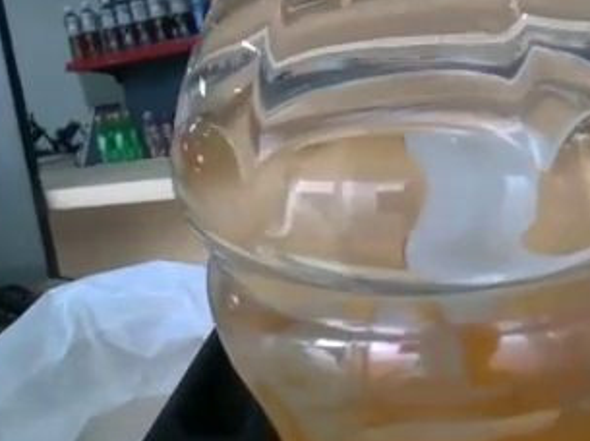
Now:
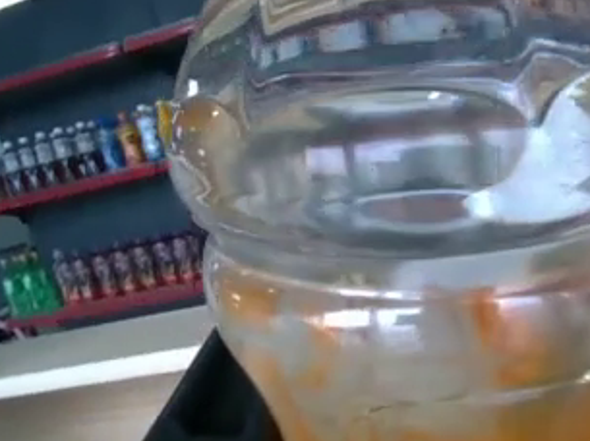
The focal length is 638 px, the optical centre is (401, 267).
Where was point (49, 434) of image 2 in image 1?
[122, 257]
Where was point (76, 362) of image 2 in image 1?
[145, 181]
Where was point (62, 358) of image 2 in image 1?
[134, 178]
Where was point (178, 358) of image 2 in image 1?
hidden
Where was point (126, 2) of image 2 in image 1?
out of view
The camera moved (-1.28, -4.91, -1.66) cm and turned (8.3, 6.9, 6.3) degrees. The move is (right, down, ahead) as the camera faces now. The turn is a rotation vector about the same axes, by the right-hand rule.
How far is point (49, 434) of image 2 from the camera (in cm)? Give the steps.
In image 1: (122, 257)
Lens distortion: small
Corrected for the turn = (122, 257) rotated by (-8.3, -6.9, -6.3) degrees = (27, 390)
Disparity in y = 390 - 434 = -44 px
Pixels from centre = 390 - 267 = 123 px
Depth = (focal length × move down - pixels from centre × move ahead) / disparity = (638 × (-4.91) - 123 × (-1.66)) / (-44) = (-3132.58 - (-204.18)) / (-44) = -2928.4 / (-44) = 66.6 cm
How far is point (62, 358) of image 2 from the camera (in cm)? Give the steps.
In image 1: (134, 178)
Lens distortion: small
Corrected for the turn = (134, 178) rotated by (-8.3, -6.9, -6.3) degrees = (37, 304)
Disparity in y = 304 - 358 = -54 px
Pixels from centre = 304 - 267 = 37 px
Depth = (focal length × move down - pixels from centre × move ahead) / disparity = (638 × (-4.91) - 37 × (-1.66)) / (-54) = (-3132.58 - (-61.42)) / (-54) = -3071.16 / (-54) = 56.9 cm
